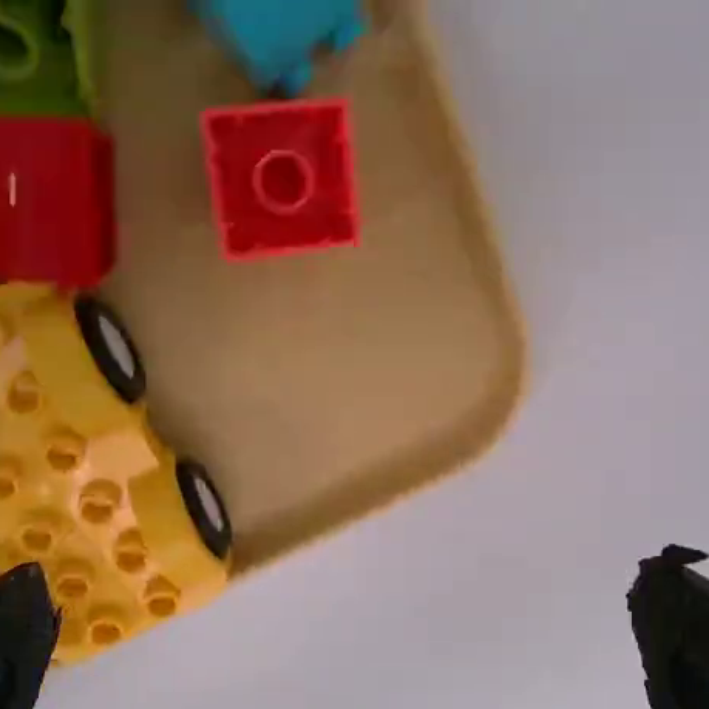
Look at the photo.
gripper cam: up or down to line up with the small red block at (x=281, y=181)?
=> up
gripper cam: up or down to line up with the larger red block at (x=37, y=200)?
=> up
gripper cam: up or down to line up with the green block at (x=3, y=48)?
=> up
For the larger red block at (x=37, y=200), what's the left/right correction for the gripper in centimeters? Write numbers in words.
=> left by six centimetres
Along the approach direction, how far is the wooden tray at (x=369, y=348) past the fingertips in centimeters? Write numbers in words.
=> nine centimetres
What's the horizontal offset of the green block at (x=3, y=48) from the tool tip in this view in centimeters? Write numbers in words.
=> left by seven centimetres
